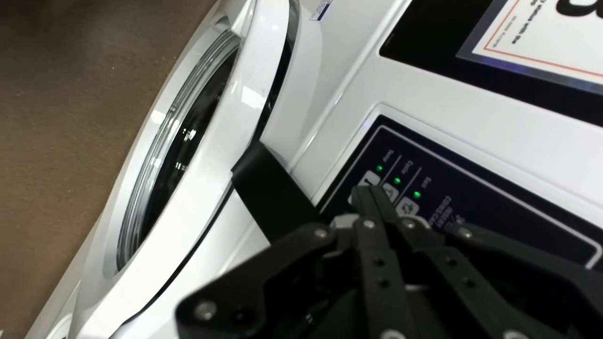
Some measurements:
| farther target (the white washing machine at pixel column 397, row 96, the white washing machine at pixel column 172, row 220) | The white washing machine at pixel column 172, row 220 |
